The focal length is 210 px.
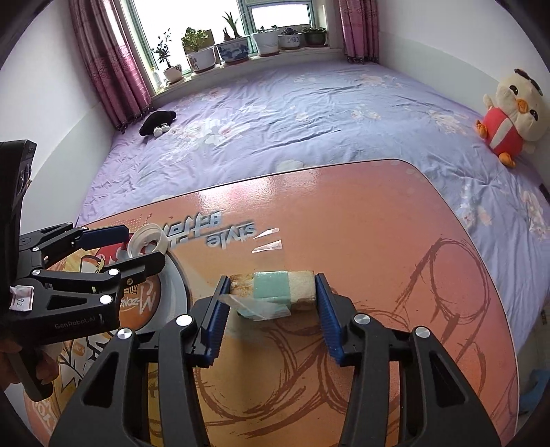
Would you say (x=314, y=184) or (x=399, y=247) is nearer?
(x=399, y=247)

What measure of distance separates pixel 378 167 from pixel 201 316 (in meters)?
0.203

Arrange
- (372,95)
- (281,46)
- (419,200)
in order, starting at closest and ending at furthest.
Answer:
1. (419,200)
2. (372,95)
3. (281,46)

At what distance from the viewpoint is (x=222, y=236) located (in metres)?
0.163

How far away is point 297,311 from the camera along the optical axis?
4.66 inches

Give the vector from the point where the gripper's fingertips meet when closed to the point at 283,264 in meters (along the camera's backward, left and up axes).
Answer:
(-0.011, -0.005, 0.011)

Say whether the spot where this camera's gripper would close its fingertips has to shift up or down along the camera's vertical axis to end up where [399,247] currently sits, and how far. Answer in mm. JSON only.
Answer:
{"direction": "up", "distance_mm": 21}

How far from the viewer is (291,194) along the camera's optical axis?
0.597ft

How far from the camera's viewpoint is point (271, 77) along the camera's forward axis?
1.148 m

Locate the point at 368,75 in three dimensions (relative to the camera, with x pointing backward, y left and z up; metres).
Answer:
(-1.064, -0.637, 1.024)

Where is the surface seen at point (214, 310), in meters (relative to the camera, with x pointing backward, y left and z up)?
(-0.086, 0.027, -0.037)

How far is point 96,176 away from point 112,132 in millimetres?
442

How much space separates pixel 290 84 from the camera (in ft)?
3.467

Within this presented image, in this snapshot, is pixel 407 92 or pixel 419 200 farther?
pixel 407 92

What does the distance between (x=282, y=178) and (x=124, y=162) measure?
1.055 m

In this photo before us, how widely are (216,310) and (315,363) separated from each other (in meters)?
0.062

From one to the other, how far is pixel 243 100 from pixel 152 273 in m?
1.114

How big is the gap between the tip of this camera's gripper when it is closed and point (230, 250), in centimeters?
4.5

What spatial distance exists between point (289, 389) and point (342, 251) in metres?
0.096

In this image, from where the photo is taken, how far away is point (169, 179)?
0.667 metres

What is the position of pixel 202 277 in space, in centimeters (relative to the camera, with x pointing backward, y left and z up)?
(-14.1, 5.1, -3.6)

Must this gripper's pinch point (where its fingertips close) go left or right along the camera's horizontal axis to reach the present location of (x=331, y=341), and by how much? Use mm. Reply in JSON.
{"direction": "right", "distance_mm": 22}

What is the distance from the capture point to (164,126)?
92.9 centimetres

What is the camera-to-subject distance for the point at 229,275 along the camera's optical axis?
0.459 ft

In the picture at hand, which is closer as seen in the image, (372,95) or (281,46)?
(372,95)

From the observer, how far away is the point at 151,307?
12.9cm

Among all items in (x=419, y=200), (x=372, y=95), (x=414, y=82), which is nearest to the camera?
(x=419, y=200)
